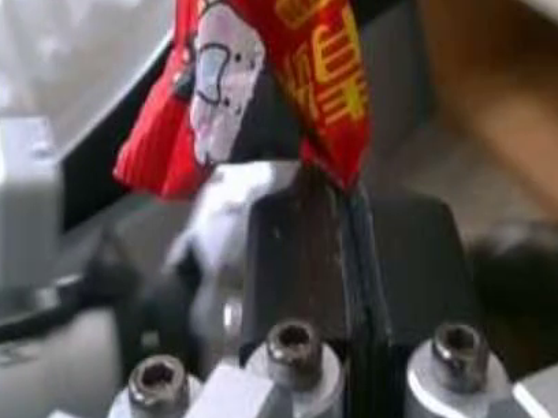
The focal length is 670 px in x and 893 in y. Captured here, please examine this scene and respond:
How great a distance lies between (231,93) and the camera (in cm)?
12.4

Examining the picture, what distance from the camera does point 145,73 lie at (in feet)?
2.74

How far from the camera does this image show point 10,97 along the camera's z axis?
0.79 metres

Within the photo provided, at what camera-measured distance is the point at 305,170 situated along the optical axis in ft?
0.42

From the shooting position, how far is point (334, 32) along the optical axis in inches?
4.88

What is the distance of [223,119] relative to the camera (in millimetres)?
124

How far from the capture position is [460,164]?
1017 millimetres

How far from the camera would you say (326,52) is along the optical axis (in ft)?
0.41
